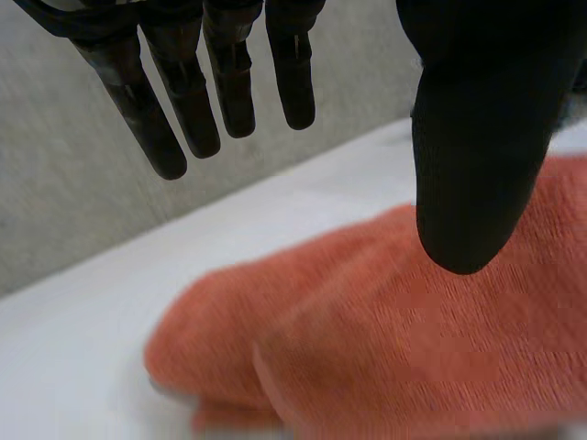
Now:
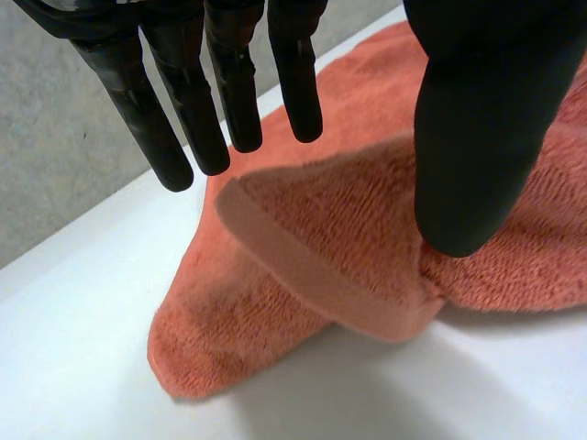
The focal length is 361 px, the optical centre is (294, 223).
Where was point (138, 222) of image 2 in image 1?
[20, 346]
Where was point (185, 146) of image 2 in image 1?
[117, 247]
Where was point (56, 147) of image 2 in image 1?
out of view
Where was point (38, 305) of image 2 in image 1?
out of view
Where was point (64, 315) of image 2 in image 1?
out of view
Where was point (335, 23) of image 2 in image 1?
[295, 146]
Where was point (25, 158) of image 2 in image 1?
out of view
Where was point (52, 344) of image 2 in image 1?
out of view
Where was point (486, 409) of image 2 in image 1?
out of view
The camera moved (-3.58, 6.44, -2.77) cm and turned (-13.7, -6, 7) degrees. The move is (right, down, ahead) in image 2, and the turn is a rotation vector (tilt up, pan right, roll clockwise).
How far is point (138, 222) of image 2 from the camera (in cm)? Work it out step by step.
Match in image 1: (20, 346)
Lens distortion: small
Without the rotation = (20, 346) rotated by (13.7, 6, -7) degrees = (98, 277)
Parallax in y = 277 - 222 = 55 px
Pixels from centre = 277 - 223 = 54 px
Depth = (focal length × move down - pixels from centre × move ahead) / parallax = (361 × 6.44 - 54 × (-2.77)) / 55 = (2324.84 - (-149.58)) / 55 = 2474.42 / 55 = 45.0 cm
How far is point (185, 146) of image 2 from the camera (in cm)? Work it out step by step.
Match in image 1: (117, 247)
Lens distortion: small
Without the rotation = (117, 247) rotated by (13.7, 6, -7) degrees = (160, 180)
Parallax in y = 180 - 146 = 34 px
Pixels from centre = 180 - 223 = -43 px
Depth = (focal length × move down - pixels from centre × move ahead) / parallax = (361 × 6.44 - (-43) × (-2.77)) / 34 = (2324.84 - 119.11) / 34 = 2205.73 / 34 = 64.9 cm
